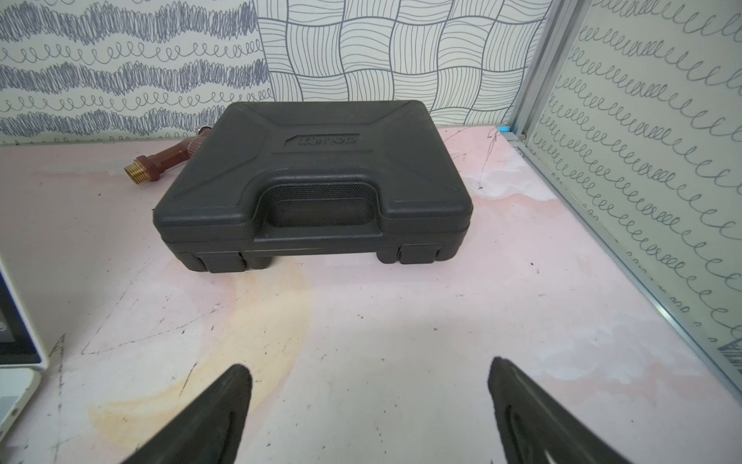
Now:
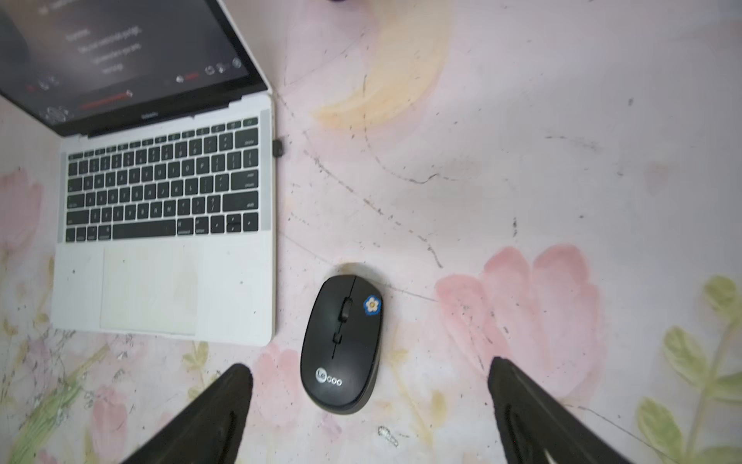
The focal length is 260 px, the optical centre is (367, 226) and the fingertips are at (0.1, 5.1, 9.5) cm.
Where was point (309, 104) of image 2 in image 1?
[96, 394]
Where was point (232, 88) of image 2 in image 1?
out of view
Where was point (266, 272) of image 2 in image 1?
out of view
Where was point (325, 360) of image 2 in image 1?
out of view
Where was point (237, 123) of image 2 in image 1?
out of view
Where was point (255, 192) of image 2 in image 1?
out of view
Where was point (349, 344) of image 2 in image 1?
out of view
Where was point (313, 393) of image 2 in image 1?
out of view
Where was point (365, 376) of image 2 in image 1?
out of view
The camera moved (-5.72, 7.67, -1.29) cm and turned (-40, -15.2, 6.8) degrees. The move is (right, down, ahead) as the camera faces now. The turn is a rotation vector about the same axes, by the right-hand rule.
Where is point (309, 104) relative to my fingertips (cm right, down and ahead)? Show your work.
Match in image 1: (96, 394)
Lens distortion: small, but non-square pixels can throw off triangulation
Depth by eye ≈ 23.8 cm
Right of the camera ≈ -5.3 cm
Down from the camera ≈ -10.4 cm
Offset = (right, down, depth) − fingertips = (-5.3, -10.4, 23.8) − (0.1, 5.1, 9.5) = (-5.4, -15.5, 14.3) cm
If I closed now, would that point be between the fingertips? no
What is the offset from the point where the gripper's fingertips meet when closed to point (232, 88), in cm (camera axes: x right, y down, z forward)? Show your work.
Match in image 1: out of view, so can't triangulate
Depth by eye ≈ 24.2 cm
Right of the camera ≈ -12.6 cm
Down from the camera ≈ -12.0 cm
Offset = (right, down, depth) − fingertips = (-12.6, -12.0, 24.2) − (0.1, 5.1, 9.5) = (-12.7, -17.1, 14.7) cm
If I closed now, would that point be between the fingertips? no
